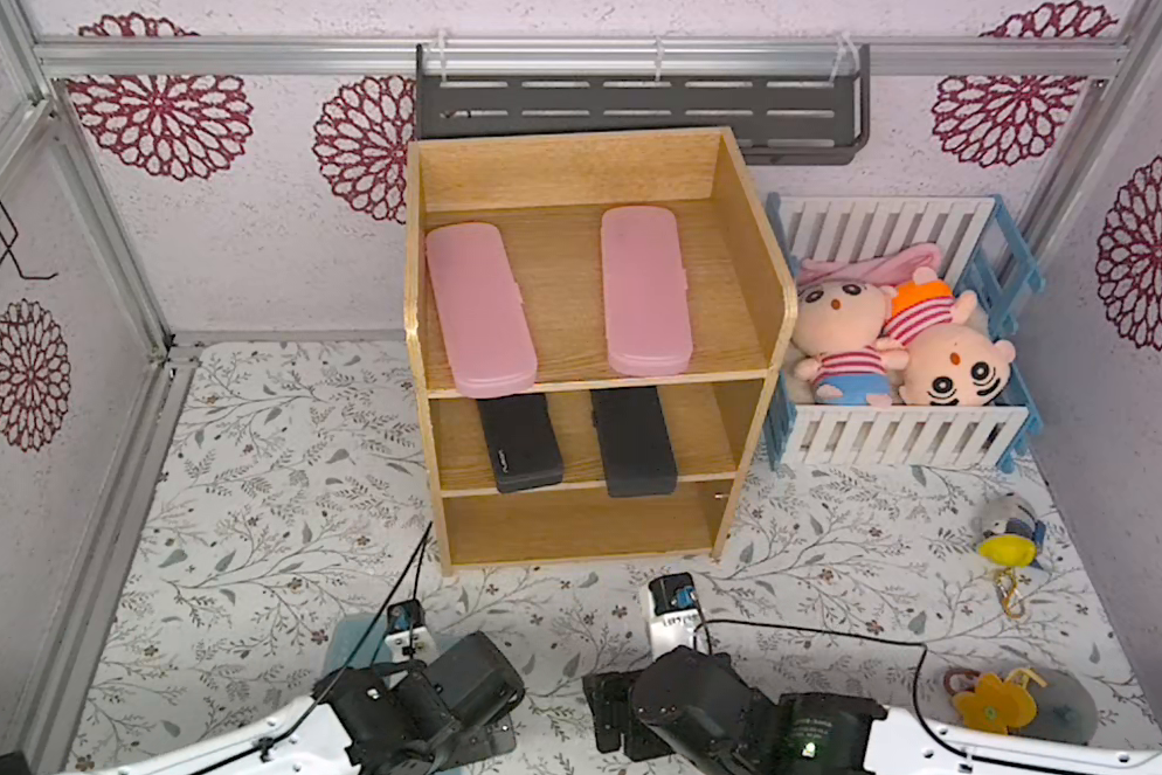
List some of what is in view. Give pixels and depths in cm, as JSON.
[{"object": "orange hat plush doll", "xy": [928, 338], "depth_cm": 106.1}, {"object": "pink striped plush doll", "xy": [842, 311], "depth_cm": 105.0}, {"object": "wooden three-tier shelf", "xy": [590, 319], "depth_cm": 80.2}, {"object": "blue white toy crib", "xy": [980, 246], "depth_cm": 115.7}, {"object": "yellow grey keychain toy", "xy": [1012, 546], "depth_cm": 97.8}]
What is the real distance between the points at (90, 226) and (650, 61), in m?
0.718
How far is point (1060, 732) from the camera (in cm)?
83.2
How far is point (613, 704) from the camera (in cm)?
71.9
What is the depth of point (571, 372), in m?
0.764
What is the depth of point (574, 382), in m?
0.762
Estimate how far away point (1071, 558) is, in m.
1.014
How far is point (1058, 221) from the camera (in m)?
1.101
